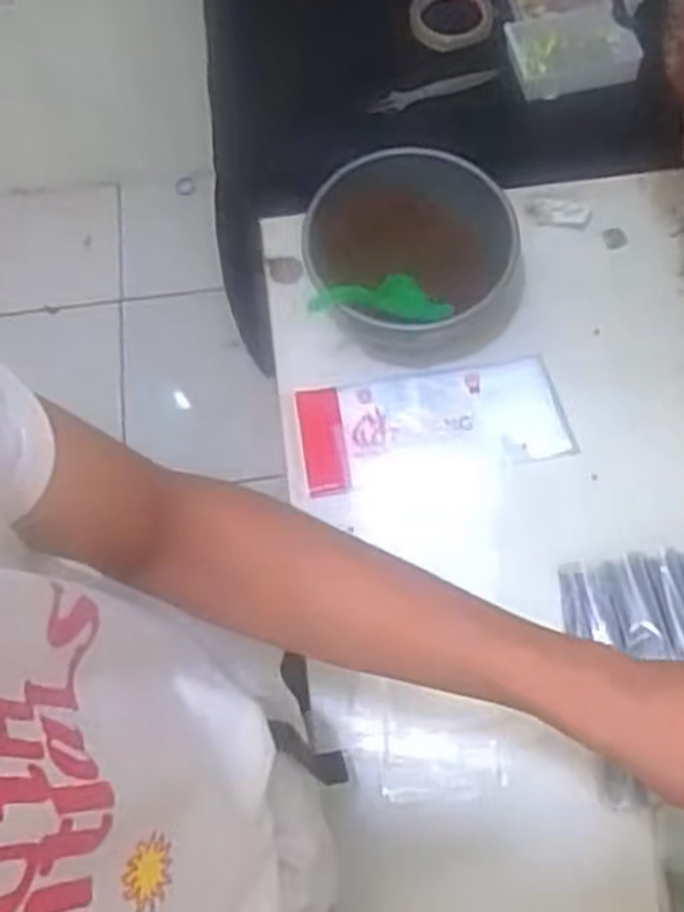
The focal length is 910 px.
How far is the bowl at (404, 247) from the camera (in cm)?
88.8
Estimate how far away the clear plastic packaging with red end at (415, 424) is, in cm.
86.9
